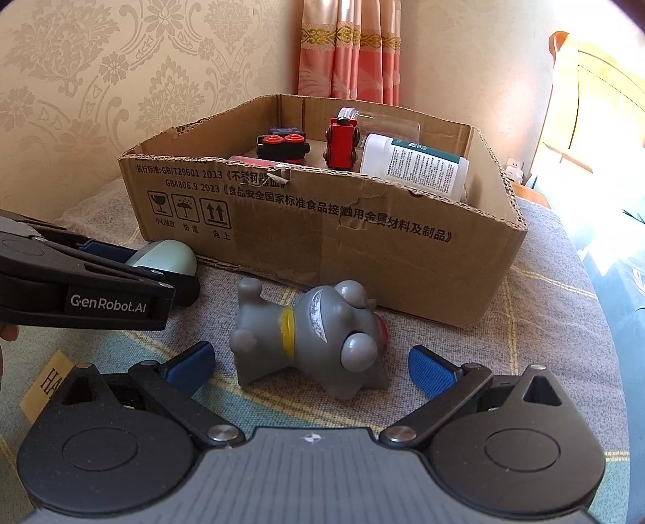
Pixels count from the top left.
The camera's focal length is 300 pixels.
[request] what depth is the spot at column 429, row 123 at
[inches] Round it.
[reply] It's 12 in away.
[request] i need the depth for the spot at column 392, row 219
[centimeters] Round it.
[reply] Around 13 cm.
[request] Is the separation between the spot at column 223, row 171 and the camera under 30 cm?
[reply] Yes
